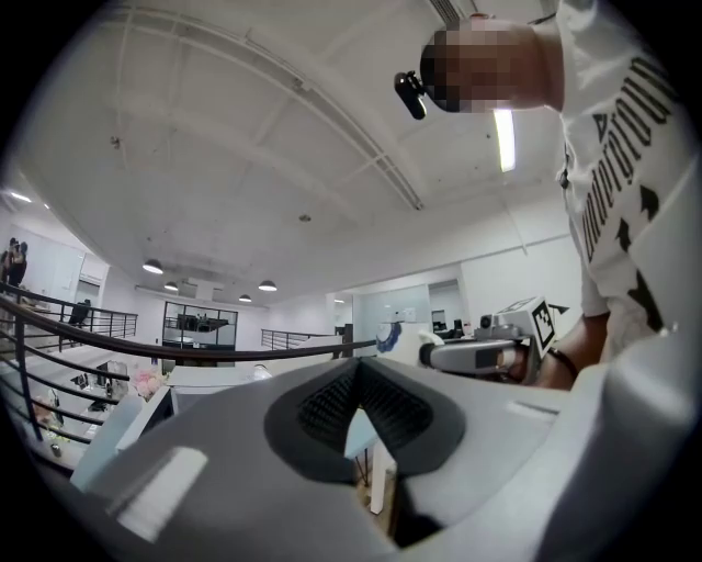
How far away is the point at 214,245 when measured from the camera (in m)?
4.30

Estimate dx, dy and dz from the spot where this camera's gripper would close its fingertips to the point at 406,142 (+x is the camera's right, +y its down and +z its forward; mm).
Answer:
(720, -1943, 1748)

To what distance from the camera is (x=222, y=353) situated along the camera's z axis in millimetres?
886

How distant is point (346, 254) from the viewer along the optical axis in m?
4.21

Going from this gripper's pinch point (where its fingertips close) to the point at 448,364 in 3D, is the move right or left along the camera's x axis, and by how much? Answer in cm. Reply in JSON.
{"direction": "right", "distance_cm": 8.8}

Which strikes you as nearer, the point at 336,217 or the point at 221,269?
the point at 336,217

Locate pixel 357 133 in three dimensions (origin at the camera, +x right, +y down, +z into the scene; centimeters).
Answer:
(4.0, -191.0, 176.9)

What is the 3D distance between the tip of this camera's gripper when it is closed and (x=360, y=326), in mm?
5983

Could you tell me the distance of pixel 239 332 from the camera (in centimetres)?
626.8

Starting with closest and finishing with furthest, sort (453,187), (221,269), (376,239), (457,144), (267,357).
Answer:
(267,357) → (457,144) → (453,187) → (376,239) → (221,269)

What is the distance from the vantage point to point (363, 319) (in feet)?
19.08

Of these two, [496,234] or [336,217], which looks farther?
[336,217]

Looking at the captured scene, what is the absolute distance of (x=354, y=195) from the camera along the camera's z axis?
305.2cm

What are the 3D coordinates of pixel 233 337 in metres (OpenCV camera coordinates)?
(-5.477, 2.719, 6.257)

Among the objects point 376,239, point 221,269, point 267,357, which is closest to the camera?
point 267,357

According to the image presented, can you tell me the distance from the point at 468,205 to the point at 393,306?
3.64 metres

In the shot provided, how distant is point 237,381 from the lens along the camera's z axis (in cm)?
47.1

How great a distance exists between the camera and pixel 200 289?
16.447 ft

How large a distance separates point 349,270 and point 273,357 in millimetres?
3074

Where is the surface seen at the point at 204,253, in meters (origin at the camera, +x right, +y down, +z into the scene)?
(-5.129, -0.847, 4.491)

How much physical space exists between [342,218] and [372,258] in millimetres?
1169

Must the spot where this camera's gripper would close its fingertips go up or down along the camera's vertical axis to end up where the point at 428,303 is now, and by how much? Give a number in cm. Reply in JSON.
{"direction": "down", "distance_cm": 70.7}

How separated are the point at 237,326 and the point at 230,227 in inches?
184.98

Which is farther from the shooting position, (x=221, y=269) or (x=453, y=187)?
(x=221, y=269)

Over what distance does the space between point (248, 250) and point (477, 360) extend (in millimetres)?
5989

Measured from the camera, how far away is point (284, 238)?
447.7cm

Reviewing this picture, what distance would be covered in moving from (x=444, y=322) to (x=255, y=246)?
265.39 inches
